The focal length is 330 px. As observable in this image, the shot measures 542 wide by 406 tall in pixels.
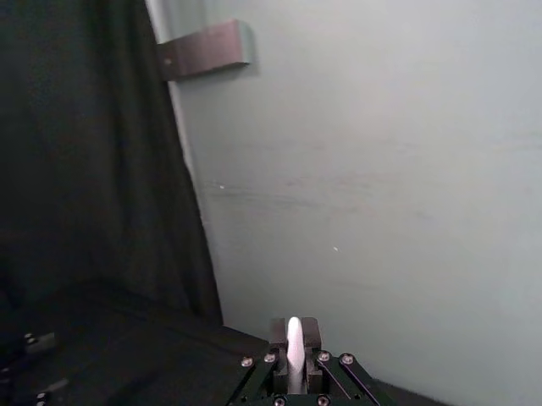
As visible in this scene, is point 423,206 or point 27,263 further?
point 27,263

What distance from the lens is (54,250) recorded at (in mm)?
825

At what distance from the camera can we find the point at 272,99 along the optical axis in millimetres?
757

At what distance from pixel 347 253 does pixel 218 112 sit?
474 millimetres

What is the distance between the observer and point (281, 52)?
27.94 inches

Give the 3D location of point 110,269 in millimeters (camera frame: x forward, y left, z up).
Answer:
(917, 442, -183)

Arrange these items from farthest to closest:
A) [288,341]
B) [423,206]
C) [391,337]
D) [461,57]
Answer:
[391,337] → [423,206] → [461,57] → [288,341]

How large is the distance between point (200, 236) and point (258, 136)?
35.6cm

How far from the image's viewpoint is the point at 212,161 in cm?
91.6

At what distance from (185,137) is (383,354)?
76.8 cm

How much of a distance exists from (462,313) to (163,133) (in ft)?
2.712

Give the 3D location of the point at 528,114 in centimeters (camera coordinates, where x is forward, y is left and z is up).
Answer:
(52.1, -40.6, 14.1)

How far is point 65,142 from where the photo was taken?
0.794 meters

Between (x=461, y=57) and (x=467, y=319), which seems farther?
(x=467, y=319)

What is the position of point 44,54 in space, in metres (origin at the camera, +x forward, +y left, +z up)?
(0.738, 0.505, 0.334)

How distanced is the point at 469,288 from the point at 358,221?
251 millimetres

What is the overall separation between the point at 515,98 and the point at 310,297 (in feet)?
2.006

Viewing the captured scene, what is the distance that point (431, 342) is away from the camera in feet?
2.394

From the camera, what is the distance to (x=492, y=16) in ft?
1.667

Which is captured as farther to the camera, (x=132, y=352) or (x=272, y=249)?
(x=272, y=249)

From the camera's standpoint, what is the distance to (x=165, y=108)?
0.887m

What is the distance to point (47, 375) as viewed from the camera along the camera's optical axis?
0.550 metres

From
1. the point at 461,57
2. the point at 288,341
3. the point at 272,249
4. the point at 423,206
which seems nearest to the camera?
the point at 288,341
